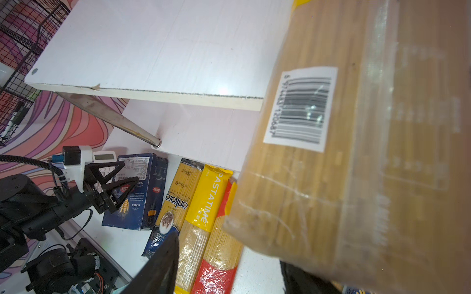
the Barilla box @ 135,216 horizontal side vs hand ... left
the yellow PASTATIME pack @ 210,191 left/right from fingers (centimeters) ... left: 5.3
jaw tips to the yellow PASTATIME pack @ 210,191 forward along the gripper's pointing direction (centimeters) ... 29.0
